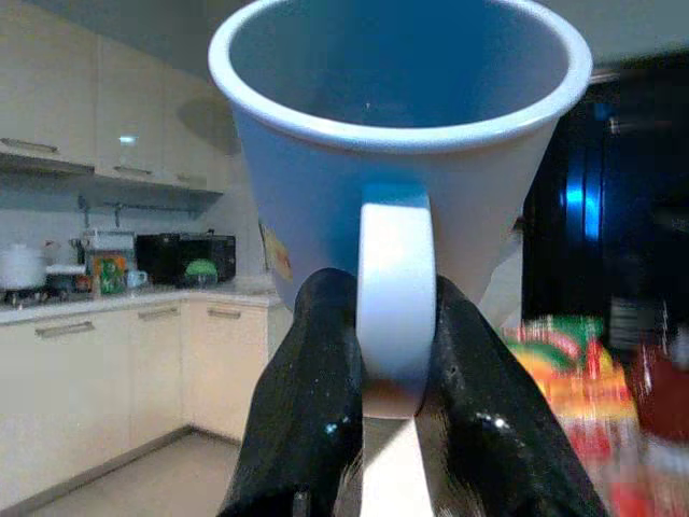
1. Which sits closer to the camera, the mug @ x=397, y=139 or the spot at pixel x=649, y=490, in this frame?
The mug @ x=397, y=139 is closer to the camera.
2. Which sits closer to the camera, the spot at pixel x=576, y=417 or the spot at pixel x=574, y=49, in this frame?
The spot at pixel x=574, y=49 is closer to the camera.
3. Which sits closer to the camera, the spot at pixel x=432, y=347 or the spot at pixel x=654, y=491, in this frame?
The spot at pixel x=432, y=347 is closer to the camera.
4. Which sits closer to the camera, the spot at pixel x=663, y=449 or the spot at pixel x=267, y=203, in this frame?
The spot at pixel x=267, y=203 is closer to the camera.
